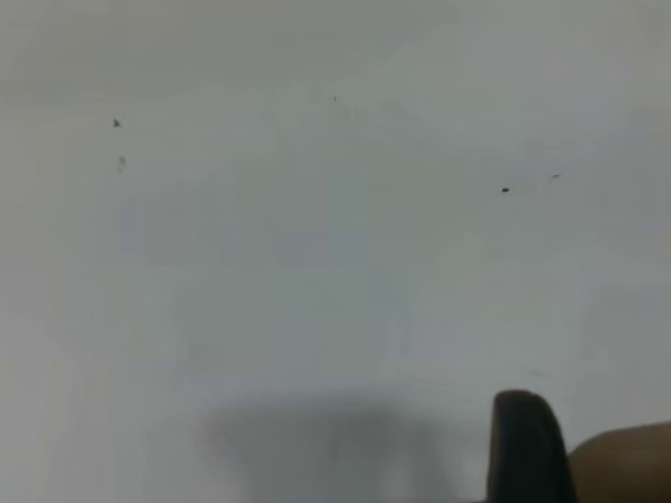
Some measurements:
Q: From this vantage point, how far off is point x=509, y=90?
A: I'd estimate 479 millimetres.
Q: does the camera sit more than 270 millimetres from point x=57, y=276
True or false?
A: true
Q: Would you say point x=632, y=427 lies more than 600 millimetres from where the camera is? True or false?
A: false
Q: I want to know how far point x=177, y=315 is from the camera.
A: About 470 millimetres.
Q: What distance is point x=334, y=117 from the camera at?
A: Around 481 millimetres.
